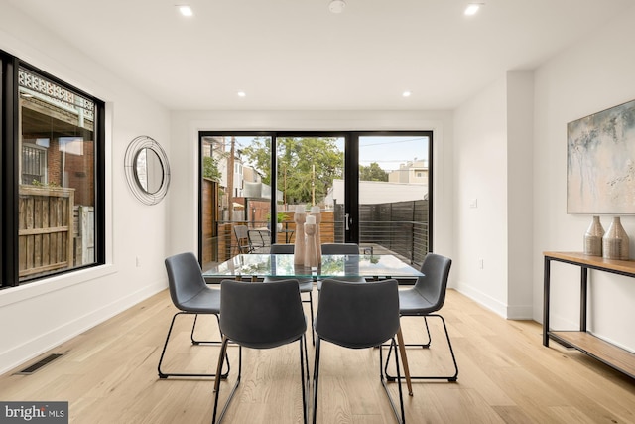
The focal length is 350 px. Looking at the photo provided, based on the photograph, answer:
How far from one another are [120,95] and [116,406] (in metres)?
3.14

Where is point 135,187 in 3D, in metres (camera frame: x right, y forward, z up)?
(-2.12, 4.03, 0.29)

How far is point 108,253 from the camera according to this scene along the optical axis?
11.8 ft

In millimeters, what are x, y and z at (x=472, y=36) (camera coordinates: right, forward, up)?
(1267, 2818, 1433)

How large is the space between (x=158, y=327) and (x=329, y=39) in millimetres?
2995

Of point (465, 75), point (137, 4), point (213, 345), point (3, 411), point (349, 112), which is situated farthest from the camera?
point (349, 112)

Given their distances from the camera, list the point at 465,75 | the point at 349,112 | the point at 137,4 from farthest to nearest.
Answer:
the point at 349,112 > the point at 465,75 > the point at 137,4

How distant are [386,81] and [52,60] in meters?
3.08

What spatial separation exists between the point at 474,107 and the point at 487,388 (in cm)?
330

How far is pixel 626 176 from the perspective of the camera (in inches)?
95.9

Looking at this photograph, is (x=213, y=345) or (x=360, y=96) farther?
(x=360, y=96)

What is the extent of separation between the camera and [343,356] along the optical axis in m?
2.61

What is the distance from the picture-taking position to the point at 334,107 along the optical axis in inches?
186

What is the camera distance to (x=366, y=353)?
8.75ft

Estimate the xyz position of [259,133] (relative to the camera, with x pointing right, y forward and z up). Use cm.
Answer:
(-85, 503, 114)

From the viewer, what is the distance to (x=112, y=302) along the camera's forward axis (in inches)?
141

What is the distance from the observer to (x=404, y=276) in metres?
2.12

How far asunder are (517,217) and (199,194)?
4.08 m

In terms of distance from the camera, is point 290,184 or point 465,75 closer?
point 465,75

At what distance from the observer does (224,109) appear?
4871mm

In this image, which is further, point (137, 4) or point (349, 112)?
point (349, 112)

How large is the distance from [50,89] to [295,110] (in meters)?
2.78

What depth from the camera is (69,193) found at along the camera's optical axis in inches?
124
